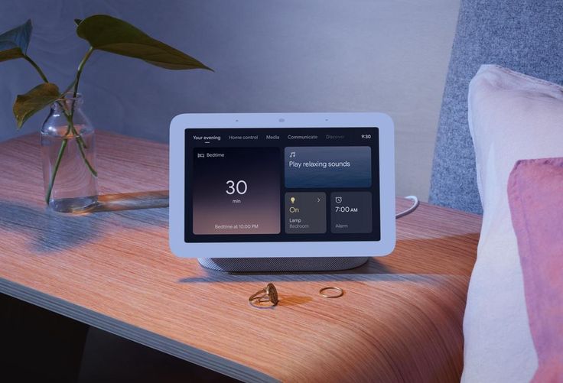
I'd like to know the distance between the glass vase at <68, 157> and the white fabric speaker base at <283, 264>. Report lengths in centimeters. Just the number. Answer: 24.0
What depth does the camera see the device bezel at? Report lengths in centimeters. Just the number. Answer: 92.6
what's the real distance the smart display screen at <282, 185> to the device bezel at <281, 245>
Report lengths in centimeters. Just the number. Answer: 4.9
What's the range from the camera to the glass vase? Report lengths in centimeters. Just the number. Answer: 104.4
